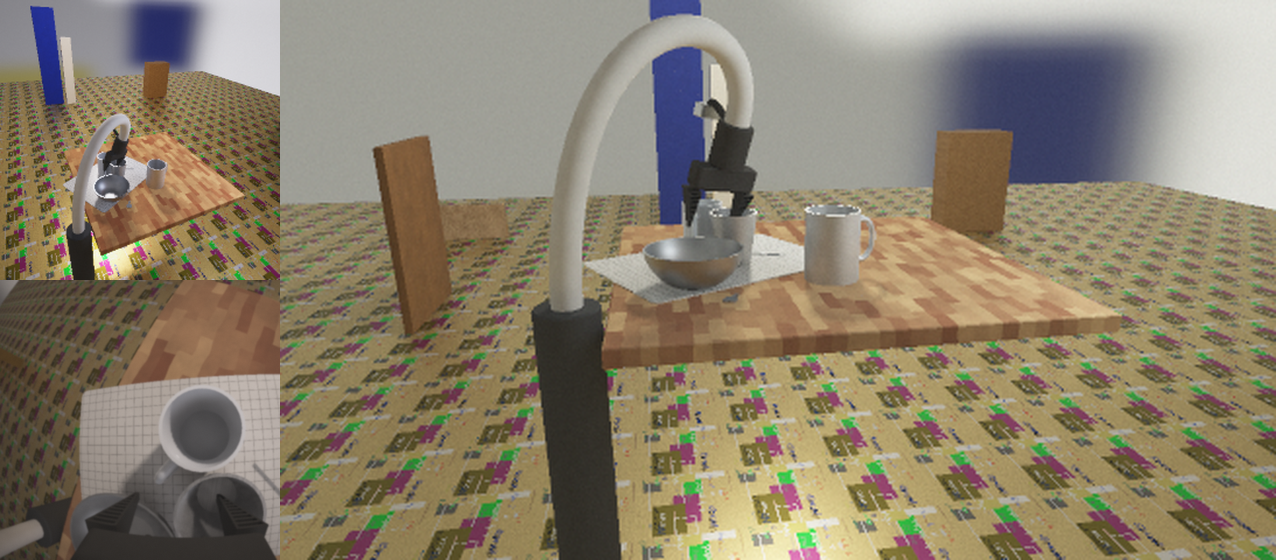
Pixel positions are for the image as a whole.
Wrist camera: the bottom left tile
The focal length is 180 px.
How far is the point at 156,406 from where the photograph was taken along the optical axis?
10.18 inches

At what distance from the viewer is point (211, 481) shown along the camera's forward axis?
0.212 m

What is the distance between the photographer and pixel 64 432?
112.2 centimetres

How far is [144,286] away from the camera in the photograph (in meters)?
1.108

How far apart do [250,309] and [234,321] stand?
0.043 meters

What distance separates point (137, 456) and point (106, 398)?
0.104 metres

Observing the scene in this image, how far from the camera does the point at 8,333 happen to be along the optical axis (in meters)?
1.865

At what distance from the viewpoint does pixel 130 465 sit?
10.24 inches

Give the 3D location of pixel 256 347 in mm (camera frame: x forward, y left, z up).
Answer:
(219, -170, 112)

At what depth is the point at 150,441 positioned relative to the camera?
0.254 m

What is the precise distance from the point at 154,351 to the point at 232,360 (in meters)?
0.123

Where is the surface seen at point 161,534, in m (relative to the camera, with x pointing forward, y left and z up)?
(0.221, -0.023, -0.161)

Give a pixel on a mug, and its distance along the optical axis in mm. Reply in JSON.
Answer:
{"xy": [200, 430], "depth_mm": 227}

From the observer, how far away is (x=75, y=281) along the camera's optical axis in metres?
1.485

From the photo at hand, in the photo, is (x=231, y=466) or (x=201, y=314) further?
(x=201, y=314)

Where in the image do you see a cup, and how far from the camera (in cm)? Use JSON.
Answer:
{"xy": [204, 506], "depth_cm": 20.9}

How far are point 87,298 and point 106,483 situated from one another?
1.595 m
